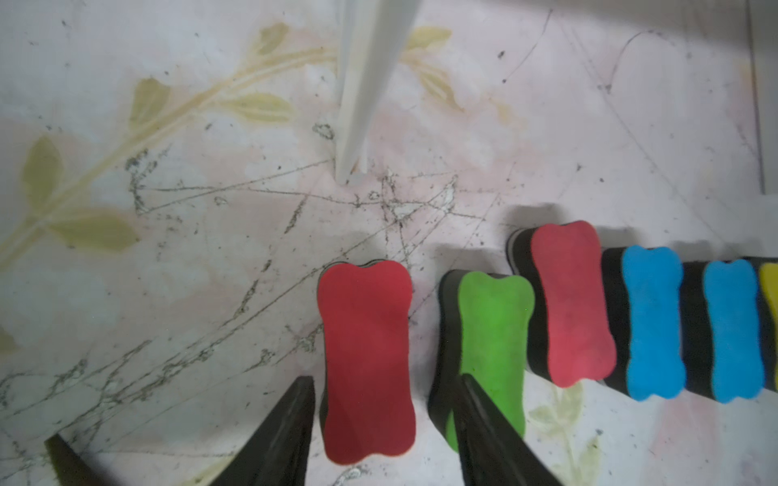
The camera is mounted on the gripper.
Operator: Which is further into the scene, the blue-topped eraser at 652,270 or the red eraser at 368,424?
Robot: blue-topped eraser
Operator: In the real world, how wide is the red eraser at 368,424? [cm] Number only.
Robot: 3.2
